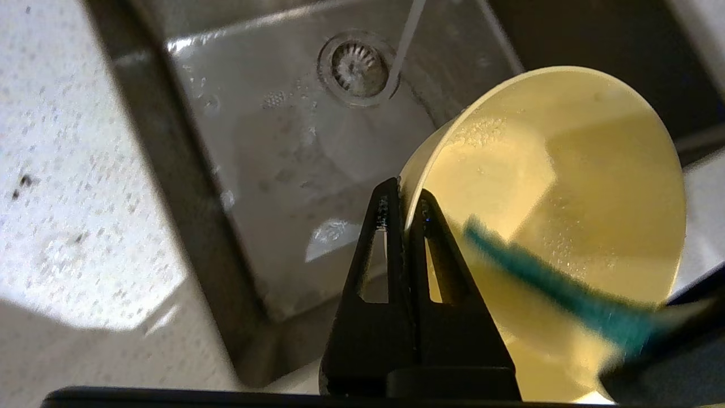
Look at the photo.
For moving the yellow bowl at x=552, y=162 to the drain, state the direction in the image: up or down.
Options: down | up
up
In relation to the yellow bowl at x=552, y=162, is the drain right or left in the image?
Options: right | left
left
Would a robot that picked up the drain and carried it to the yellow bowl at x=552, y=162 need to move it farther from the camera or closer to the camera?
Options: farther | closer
closer
